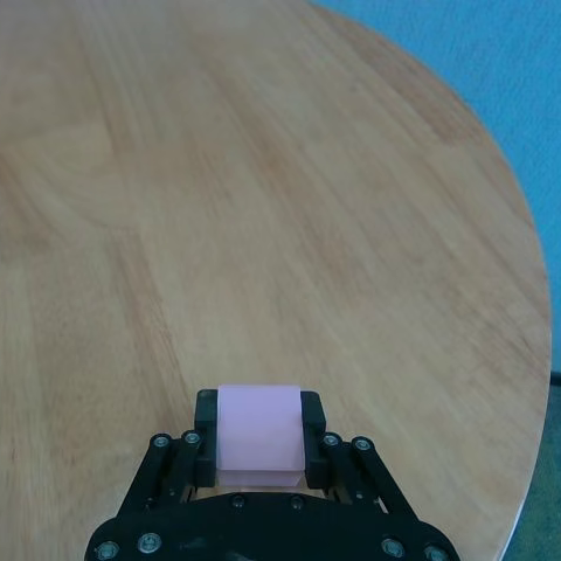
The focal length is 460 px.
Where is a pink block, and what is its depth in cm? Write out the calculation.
Location: (261, 423)
Opposite edges: (217, 435), (302, 435)
Apparent size = 302 - 217 = 85 px
Actual size ≈ 2.9 cm
Distance from the camera = focal length * actual size / apparent size = 460 * 2.9 / 85 = 15.7 cm
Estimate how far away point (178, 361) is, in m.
0.211
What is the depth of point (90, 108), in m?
0.324
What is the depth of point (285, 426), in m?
0.158
